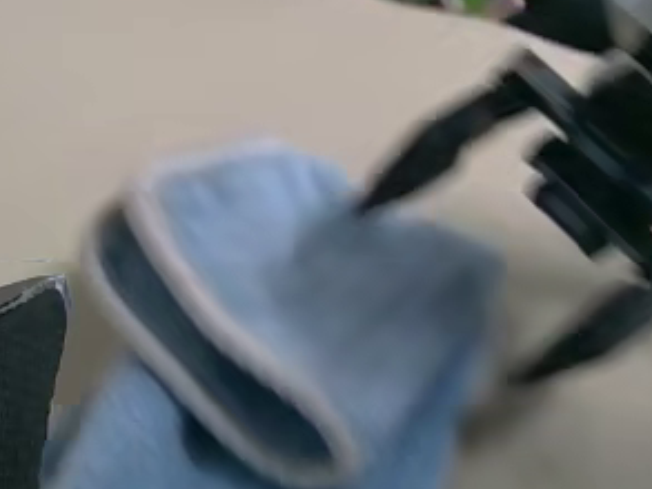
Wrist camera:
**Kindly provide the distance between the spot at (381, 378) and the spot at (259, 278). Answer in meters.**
Approximately 0.051 meters

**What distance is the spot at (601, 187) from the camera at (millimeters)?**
Approximately 301 millimeters

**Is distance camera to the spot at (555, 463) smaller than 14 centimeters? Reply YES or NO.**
NO

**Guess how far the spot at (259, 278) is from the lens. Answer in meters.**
Approximately 0.279 meters

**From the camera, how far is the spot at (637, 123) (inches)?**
Approximately 11.6 inches

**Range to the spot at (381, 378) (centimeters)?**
Approximately 25.9 centimeters

